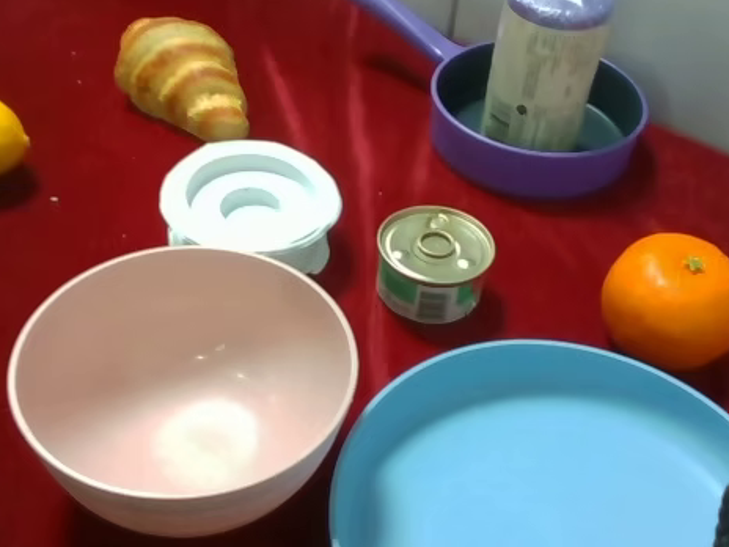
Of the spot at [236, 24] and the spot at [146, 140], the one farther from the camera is the spot at [236, 24].
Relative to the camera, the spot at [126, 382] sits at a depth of 465 millimetres.
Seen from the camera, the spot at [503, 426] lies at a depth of 484 millimetres.
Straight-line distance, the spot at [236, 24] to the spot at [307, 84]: 100 millimetres.
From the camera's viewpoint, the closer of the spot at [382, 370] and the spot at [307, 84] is the spot at [382, 370].
